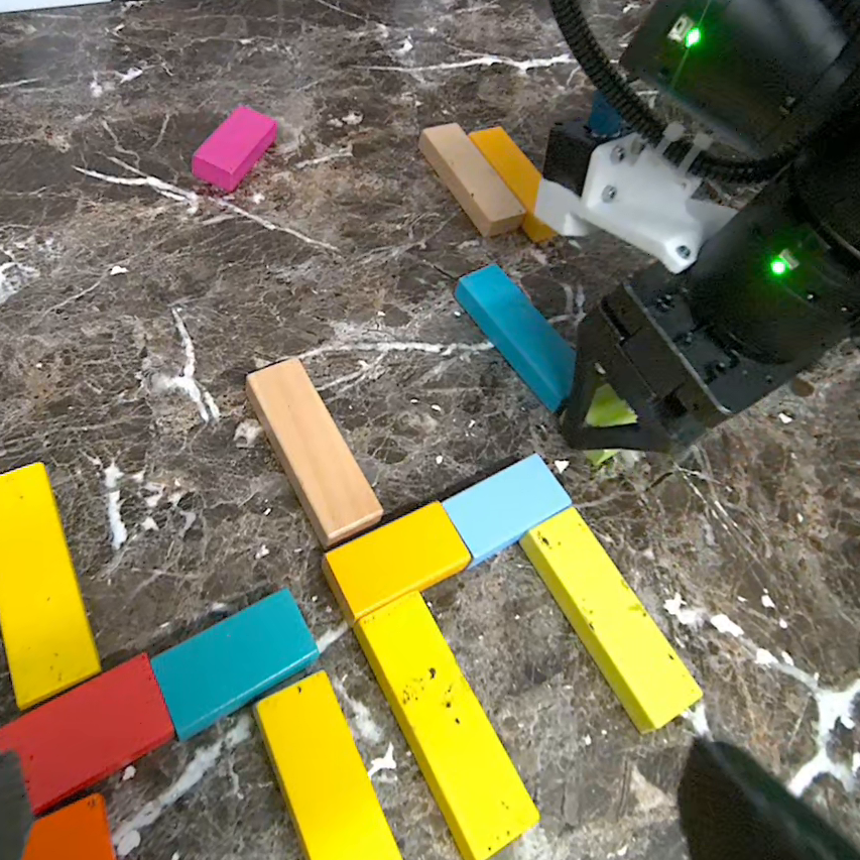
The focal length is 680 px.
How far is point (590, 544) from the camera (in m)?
0.315
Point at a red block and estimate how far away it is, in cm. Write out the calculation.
Position in the image: (82, 732)
Endpoints: (62, 694), (105, 777)
Apparent size = sqrt((105 - 62)^2 + (777 - 694)^2) = 93 px
Real size: about 3.1 cm
Depth = focal length * real size / apparent size = 680 * 3.1 / 93 = 22.7 cm
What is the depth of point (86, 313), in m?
0.359
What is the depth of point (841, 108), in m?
0.199
